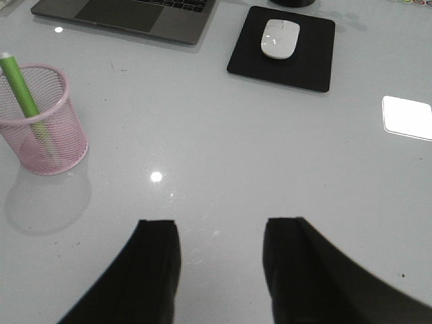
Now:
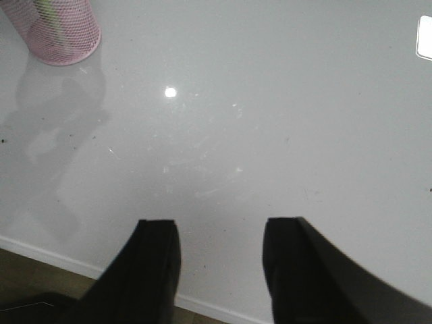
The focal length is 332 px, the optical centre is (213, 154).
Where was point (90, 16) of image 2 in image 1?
[79, 130]
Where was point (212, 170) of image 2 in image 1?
[194, 267]
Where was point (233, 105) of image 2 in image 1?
[212, 201]
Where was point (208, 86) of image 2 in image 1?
[188, 184]
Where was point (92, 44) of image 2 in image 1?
[80, 154]
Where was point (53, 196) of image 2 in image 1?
[35, 308]
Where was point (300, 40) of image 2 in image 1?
[268, 138]
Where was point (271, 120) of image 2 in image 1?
[248, 213]
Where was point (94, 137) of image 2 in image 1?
[78, 242]
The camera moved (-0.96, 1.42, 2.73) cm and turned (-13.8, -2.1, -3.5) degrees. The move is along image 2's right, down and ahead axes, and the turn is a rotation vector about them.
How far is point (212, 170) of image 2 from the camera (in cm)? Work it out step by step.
In image 1: (194, 267)
Lens distortion: small
Without the rotation = (194, 267) rotated by (13.8, 2.1, 3.5) degrees = (203, 182)
Disparity in y = 182 - 170 = 12 px
Pixels from centre = 182 - 154 = 28 px
Depth = (focal length * move down - pixels from centre * move ahead) / disparity = (332 * 1.42 - 28 * 2.73) / 12 = (471.44 - 76.44) / 12 = 395 / 12 = 32.9 cm
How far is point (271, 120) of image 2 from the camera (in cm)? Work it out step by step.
In image 1: (248, 213)
Lens distortion: small
Without the rotation = (248, 213) rotated by (13.8, 2.1, 3.5) degrees = (259, 135)
Disparity in y = 135 - 120 = 15 px
Pixels from centre = 135 - 154 = -19 px
Depth = (focal length * move down - pixels from centre * move ahead) / disparity = (332 * 1.42 - (-19) * 2.73) / 15 = (471.44 - (-51.87)) / 15 = 523.31 / 15 = 34.9 cm
